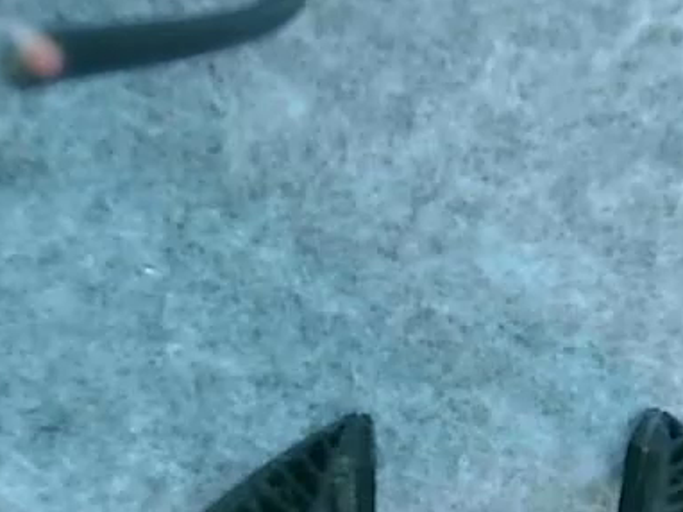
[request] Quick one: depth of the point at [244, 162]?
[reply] 0.114 metres
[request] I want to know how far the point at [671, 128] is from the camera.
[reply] 0.107 metres
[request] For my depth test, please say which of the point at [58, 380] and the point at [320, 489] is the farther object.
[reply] The point at [58, 380]
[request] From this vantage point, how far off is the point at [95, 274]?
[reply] 0.118 metres
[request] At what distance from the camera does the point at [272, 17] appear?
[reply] 0.111 metres
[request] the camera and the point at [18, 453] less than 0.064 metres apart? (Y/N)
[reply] N
